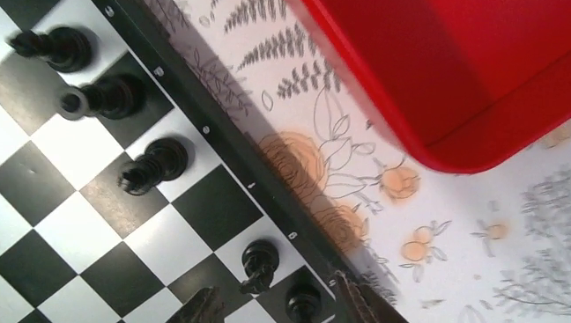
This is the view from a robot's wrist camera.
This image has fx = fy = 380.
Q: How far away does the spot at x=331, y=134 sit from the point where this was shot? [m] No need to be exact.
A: 0.19 m
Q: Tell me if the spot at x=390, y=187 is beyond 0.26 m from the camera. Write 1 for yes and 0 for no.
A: 0
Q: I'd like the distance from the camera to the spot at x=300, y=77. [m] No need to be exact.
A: 0.18 m
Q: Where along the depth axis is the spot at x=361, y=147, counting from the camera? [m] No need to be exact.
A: 0.19 m
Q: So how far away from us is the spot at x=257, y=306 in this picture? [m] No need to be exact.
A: 0.19 m
